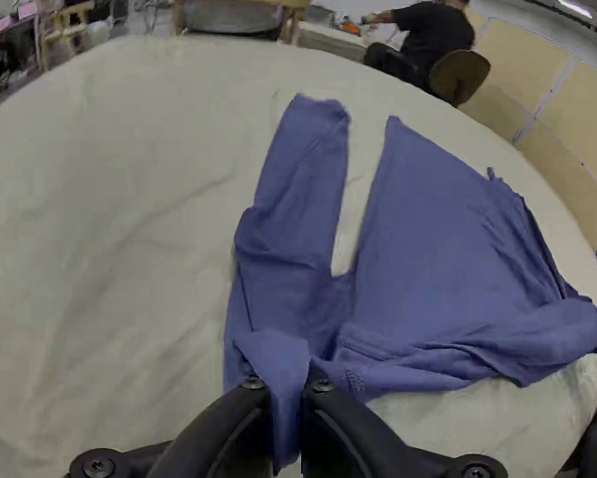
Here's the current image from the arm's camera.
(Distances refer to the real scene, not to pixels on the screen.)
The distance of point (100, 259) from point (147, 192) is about 67 millimetres.
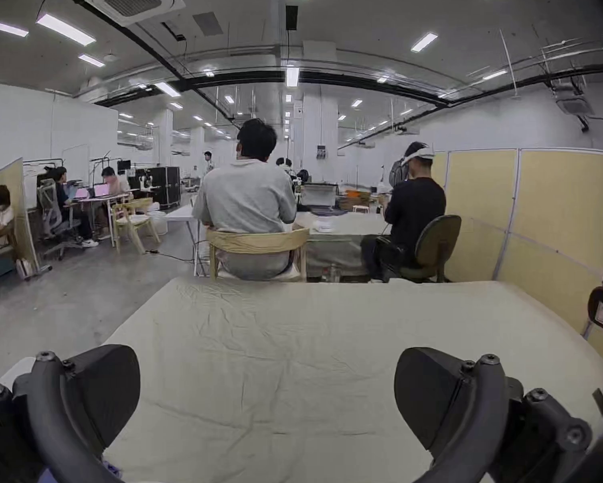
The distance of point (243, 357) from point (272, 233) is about 572 millimetres.
